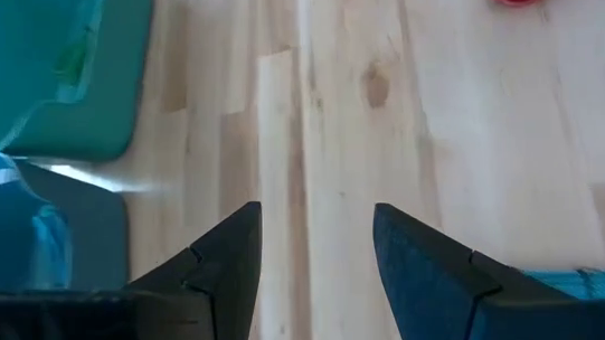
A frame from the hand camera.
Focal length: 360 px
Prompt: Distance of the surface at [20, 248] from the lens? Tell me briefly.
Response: Looking through the camera, the surface at [20, 248] is about 41.2 cm away.

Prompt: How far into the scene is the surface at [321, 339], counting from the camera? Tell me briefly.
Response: From the viewpoint of this photo, the surface at [321, 339] is 26.9 cm away.

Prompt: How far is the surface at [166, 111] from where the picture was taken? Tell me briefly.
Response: The range from the camera to the surface at [166, 111] is 38.4 cm.

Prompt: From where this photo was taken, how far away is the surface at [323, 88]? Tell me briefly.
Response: The surface at [323, 88] lies at roughly 30.9 cm from the camera.

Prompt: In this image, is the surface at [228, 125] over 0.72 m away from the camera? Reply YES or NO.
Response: NO.

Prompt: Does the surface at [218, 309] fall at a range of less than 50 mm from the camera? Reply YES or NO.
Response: NO.

